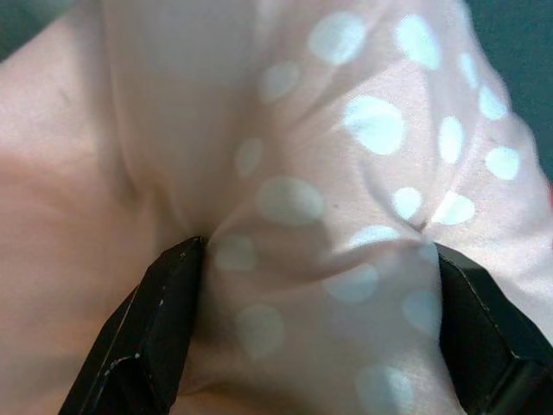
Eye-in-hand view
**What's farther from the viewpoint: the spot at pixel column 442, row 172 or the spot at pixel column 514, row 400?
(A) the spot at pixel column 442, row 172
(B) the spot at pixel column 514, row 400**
A

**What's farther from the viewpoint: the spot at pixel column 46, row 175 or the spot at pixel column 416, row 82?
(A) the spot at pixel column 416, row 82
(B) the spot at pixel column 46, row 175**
B

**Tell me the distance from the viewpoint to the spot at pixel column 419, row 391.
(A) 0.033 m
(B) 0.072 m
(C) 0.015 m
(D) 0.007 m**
B

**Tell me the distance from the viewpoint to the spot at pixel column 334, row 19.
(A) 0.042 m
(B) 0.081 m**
B

